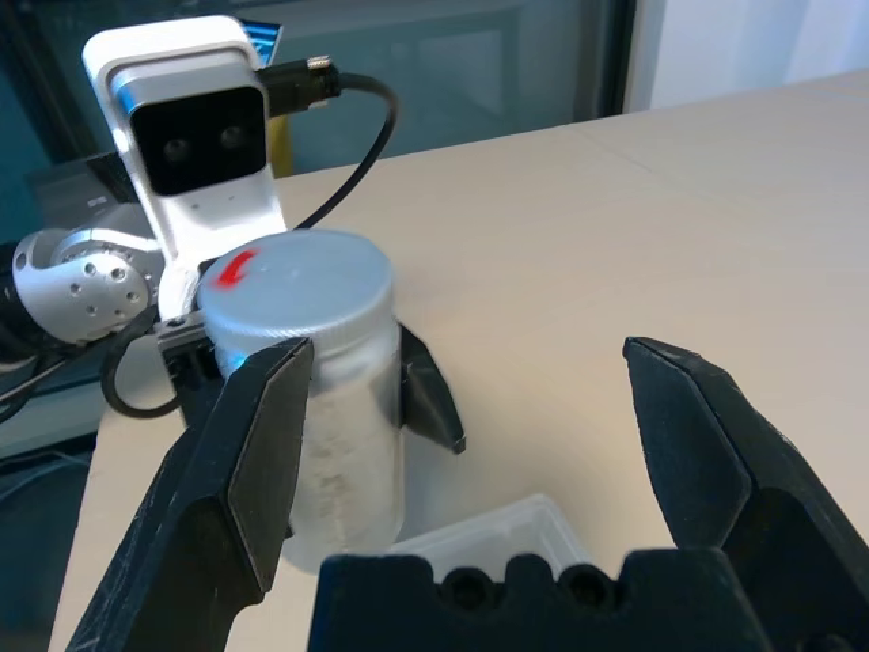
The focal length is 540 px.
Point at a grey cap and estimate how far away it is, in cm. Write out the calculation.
Position in the image: (318, 284)
Edge pixels: (198, 293), (391, 293)
Span in pixels = 391 - 198 = 193 px
True span ~ 5.4 cm
Depth = focal length * true span / span in pixels = 540 * 5.4 / 193 = 15.1 cm
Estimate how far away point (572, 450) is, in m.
0.326
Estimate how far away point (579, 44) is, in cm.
145.0
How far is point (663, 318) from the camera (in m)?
0.419
